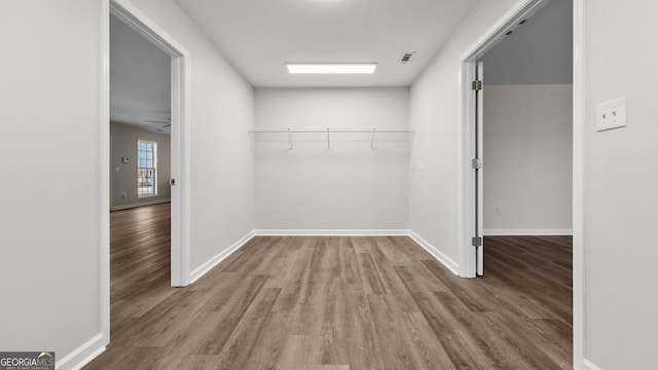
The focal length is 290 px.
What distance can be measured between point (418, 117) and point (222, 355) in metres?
3.83

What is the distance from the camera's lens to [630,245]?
121cm

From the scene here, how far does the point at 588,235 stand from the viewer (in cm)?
141

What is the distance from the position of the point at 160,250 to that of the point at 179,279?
156 centimetres

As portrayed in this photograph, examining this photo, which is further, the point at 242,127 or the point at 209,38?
the point at 242,127

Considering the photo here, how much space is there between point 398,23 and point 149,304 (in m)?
3.26

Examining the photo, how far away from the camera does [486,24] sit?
2400mm

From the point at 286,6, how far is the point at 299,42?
68 centimetres

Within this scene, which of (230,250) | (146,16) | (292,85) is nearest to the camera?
(146,16)

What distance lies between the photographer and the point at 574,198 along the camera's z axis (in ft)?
4.94

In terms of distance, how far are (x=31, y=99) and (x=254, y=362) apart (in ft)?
5.22

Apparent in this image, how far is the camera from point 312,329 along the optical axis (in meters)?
1.85

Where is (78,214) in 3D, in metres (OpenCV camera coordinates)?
(-1.28, 0.15, 1.51)

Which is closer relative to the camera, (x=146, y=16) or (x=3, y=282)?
(x=3, y=282)

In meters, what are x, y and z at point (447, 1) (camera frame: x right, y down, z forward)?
(1.02, -1.57, 2.53)

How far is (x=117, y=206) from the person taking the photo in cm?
852

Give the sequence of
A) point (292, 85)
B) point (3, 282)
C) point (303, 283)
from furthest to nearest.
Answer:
point (292, 85) > point (303, 283) > point (3, 282)

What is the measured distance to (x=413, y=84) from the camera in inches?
181

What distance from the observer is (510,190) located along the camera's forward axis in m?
4.89

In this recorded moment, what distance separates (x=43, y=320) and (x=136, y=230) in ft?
14.6

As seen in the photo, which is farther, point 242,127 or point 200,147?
point 242,127

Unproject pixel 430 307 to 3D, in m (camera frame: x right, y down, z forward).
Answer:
(0.74, 0.90, 2.16)

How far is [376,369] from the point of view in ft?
4.78
